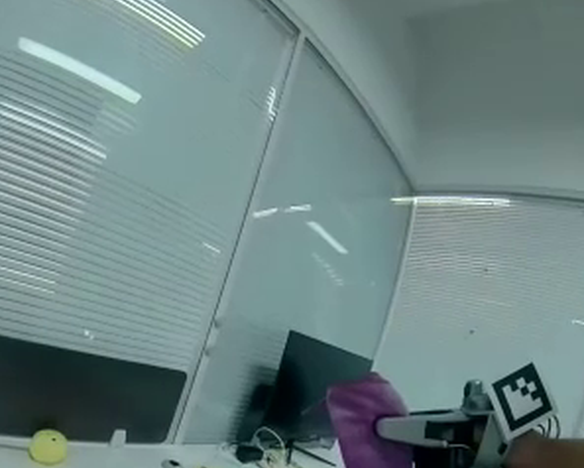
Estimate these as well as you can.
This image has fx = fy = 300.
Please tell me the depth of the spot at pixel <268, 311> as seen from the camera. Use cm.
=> 102.5 centimetres
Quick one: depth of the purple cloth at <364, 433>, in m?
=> 0.306 metres
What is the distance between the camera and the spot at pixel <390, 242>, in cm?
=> 182.0 centimetres
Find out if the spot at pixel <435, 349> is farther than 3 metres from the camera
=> nope
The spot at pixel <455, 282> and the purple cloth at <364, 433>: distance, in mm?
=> 1657 millimetres
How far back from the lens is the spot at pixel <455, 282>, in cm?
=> 173.2 centimetres
